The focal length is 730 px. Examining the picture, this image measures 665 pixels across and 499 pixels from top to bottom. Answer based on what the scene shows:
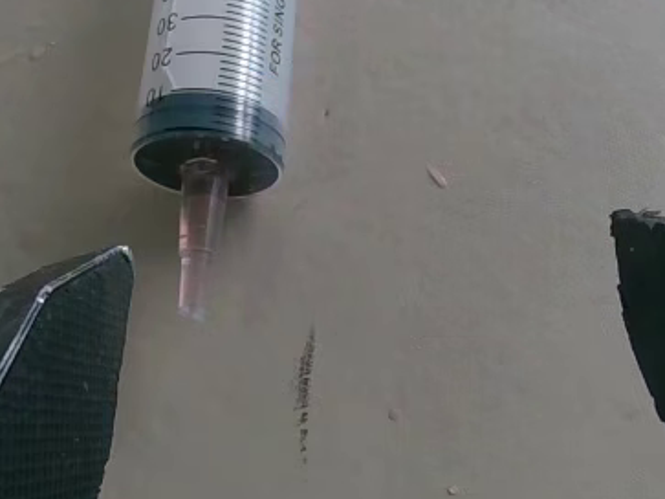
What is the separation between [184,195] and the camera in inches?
6.67

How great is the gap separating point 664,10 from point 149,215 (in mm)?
141

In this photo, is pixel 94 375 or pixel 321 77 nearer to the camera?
pixel 94 375

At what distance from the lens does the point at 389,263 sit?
16.5cm

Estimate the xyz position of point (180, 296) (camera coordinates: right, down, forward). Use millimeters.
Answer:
(-35, 11, 166)

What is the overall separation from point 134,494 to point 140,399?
2.0cm

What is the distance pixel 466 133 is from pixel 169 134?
7.2 centimetres

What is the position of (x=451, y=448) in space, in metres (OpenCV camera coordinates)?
(0.024, 0.040, 0.148)

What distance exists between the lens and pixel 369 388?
0.15m

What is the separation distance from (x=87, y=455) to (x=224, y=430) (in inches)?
2.94

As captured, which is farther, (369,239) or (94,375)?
(369,239)

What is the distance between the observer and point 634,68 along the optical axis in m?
0.18

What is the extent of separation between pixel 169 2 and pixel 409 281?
0.09 meters

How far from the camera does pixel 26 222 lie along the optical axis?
0.18 meters

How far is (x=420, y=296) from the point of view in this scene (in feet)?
0.53

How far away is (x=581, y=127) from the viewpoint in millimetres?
174

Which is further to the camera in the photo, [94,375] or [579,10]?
[579,10]

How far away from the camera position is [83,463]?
0.08m

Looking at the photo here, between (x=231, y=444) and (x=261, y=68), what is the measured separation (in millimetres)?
84

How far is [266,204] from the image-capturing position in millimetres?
174

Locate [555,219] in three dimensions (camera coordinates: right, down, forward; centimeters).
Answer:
(5.1, -0.7, 16.5)
